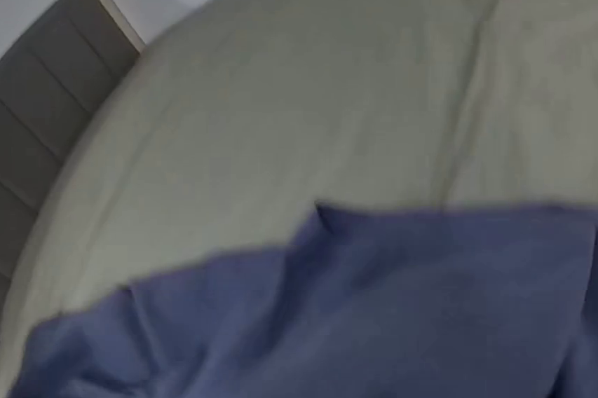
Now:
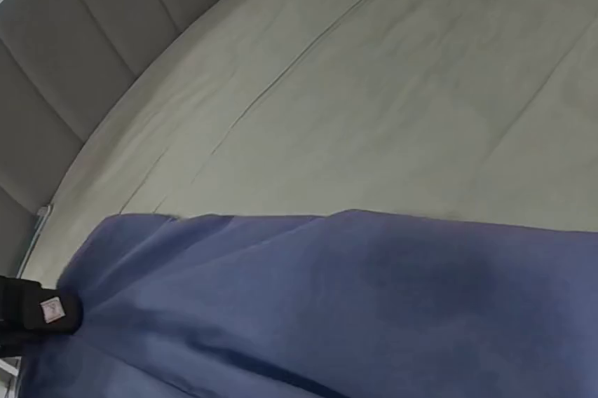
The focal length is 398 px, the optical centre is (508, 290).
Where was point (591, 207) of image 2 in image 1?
[255, 236]
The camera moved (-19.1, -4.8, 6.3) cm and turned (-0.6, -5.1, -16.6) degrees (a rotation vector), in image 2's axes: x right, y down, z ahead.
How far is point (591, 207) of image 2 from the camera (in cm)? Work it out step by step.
Match in image 1: (255, 236)
Lens distortion: too large to triangulate
Estimated depth ≈ 21.0 cm
